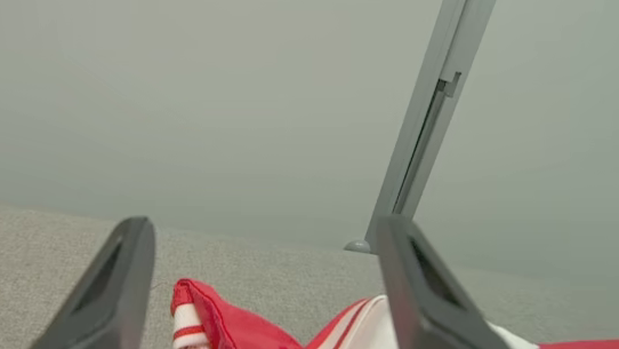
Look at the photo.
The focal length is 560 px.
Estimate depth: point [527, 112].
0.786 meters
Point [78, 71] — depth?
0.643 meters
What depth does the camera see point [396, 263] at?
0.093 meters
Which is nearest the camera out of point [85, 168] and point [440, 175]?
Point [85, 168]
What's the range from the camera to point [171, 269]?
0.383 meters
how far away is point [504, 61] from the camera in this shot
0.753 meters
